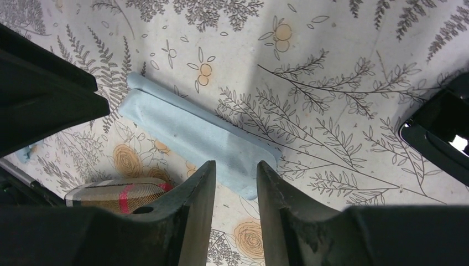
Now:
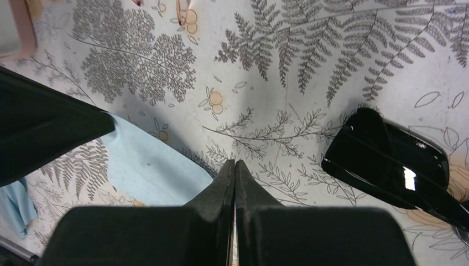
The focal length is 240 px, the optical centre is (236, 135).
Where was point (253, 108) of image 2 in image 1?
[328, 51]
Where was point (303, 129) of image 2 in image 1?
[385, 85]
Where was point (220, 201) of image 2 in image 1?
on the gripper
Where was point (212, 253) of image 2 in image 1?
on the gripper
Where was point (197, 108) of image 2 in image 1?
[256, 42]
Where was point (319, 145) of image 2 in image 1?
[399, 107]
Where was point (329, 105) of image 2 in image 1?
[430, 59]
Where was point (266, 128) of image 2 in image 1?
[338, 77]
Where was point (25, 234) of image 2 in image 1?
[27, 158]
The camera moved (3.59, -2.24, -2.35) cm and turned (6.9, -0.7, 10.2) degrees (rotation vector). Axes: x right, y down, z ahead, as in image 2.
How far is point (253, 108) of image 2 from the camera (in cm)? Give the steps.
In image 1: (328, 51)
Lens distortion: small
With the camera's turn undone = (328, 51) rotated by (-6.9, 0.7, -10.2) degrees = (315, 67)
Shift in x = 315 - 253 = 62 px
Pixels from centre = 315 - 236 = 79 px
Depth = (focal length * move right - pixels from centre * move ahead) / shift = (240 * 3.59 - 79 * (-2.35)) / 62 = (861.6 - (-185.65)) / 62 = 1047.25 / 62 = 16.9 cm
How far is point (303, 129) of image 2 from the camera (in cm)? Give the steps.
In image 1: (385, 85)
Lens distortion: small
With the camera's turn undone = (385, 85) rotated by (-6.9, 0.7, -10.2) degrees = (377, 89)
Shift in x = 377 - 303 = 74 px
Pixels from centre = 377 - 236 = 141 px
Depth = (focal length * move right - pixels from centre * move ahead) / shift = (240 * 3.59 - 141 * (-2.35)) / 74 = (861.6 - (-331.35)) / 74 = 1192.95 / 74 = 16.1 cm
